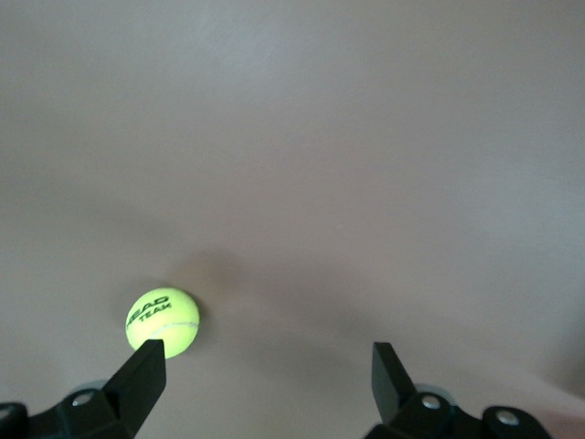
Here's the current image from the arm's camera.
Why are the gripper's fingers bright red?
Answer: They aren't red; they're black.
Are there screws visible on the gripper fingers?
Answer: Yes, there are metal screws on the gripper fingers.
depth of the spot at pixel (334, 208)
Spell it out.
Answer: three hundred fifty-seven millimetres
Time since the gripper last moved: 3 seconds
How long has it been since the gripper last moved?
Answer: It has been 3 seconds since the gripper last moved.
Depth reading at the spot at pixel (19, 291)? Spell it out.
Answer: three hundred sixty-seven millimetres
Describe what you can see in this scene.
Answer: A bright yellow-green tennis ball with dark lettering sits on a plain, pale greyish surface. Two black gripper fingers with metal screws reach in from the bottom left and bottom right. The rest of the surface is empty, with soft shadows across it.
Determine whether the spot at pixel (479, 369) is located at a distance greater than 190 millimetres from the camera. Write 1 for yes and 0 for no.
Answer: 1
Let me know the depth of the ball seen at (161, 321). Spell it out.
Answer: three hundred fourteen millimetres
